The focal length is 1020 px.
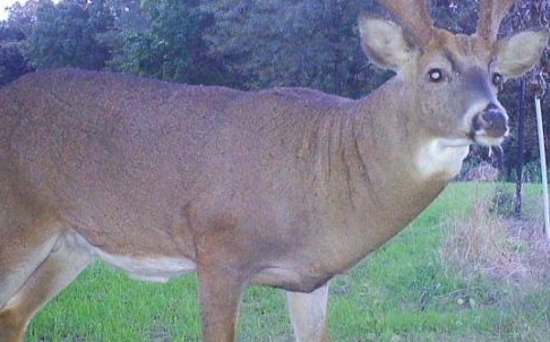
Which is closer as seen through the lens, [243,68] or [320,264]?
[320,264]

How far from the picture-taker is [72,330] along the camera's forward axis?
22.2ft

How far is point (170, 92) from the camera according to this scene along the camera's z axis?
15.7 ft

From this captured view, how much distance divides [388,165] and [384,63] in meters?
0.46

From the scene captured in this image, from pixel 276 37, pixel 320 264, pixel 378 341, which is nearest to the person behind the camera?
pixel 320 264

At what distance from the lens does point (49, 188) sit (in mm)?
4766

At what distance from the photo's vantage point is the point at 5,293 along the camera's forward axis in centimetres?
473

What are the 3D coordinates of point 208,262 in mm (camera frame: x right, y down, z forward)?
(-271, 374, 4231)

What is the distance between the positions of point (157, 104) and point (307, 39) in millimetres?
17747

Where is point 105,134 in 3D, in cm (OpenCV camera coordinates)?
(-78, -17, 474)

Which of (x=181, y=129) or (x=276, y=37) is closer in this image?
(x=181, y=129)

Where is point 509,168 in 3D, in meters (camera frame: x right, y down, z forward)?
(4.85, -0.06, 20.90)

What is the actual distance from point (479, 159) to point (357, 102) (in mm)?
14458

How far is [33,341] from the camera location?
6.51 meters

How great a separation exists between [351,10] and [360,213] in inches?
708

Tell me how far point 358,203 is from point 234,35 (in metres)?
20.7

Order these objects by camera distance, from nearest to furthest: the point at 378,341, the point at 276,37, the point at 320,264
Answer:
the point at 320,264, the point at 378,341, the point at 276,37

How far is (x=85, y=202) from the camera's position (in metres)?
4.70

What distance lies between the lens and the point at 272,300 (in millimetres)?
7896

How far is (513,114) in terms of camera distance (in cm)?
2018

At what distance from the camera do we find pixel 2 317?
191 inches

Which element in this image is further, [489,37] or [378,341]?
[378,341]

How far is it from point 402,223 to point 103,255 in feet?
4.66
